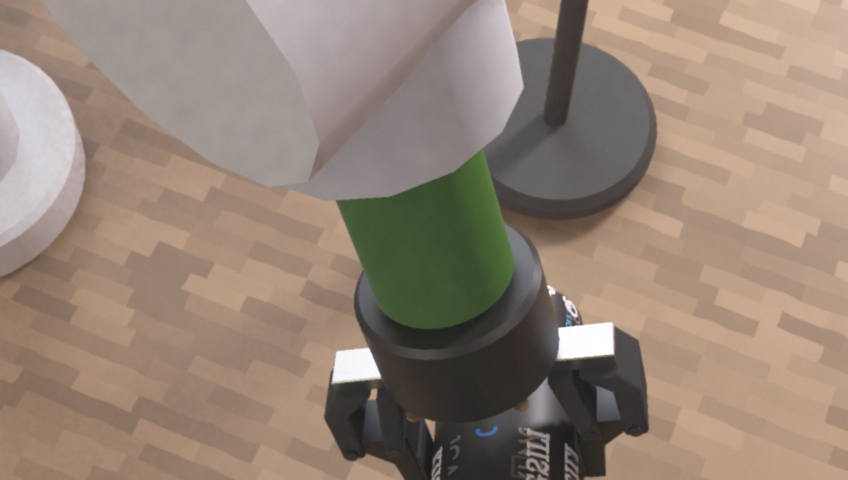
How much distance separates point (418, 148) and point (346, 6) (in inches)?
2.62

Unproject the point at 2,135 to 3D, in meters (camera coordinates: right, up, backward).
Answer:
(-0.207, 0.051, -0.698)

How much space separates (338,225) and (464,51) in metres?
0.412

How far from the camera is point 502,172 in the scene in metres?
0.742

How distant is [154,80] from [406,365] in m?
0.126

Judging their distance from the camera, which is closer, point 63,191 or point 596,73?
point 63,191

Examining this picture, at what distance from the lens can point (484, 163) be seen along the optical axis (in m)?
0.396

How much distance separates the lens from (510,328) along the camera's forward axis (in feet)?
1.362

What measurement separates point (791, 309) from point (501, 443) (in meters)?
0.305

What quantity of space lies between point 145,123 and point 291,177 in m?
0.467

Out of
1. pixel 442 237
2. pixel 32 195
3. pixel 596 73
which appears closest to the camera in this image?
pixel 442 237

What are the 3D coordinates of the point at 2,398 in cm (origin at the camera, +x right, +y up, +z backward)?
(-20.7, -7.8, -69.9)

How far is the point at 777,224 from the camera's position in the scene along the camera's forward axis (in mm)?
751

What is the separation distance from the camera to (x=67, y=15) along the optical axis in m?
0.345

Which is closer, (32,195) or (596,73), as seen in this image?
(32,195)

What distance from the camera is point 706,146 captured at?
773 millimetres

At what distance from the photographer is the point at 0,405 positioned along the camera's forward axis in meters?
0.697

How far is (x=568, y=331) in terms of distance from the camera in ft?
1.487

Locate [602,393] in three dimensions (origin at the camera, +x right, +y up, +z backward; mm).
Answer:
(59, -51, -471)

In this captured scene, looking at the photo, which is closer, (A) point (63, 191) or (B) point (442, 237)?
(B) point (442, 237)

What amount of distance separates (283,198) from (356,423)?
29.3 centimetres

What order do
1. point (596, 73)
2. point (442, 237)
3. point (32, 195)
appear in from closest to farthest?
1. point (442, 237)
2. point (32, 195)
3. point (596, 73)

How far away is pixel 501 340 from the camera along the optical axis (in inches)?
16.33
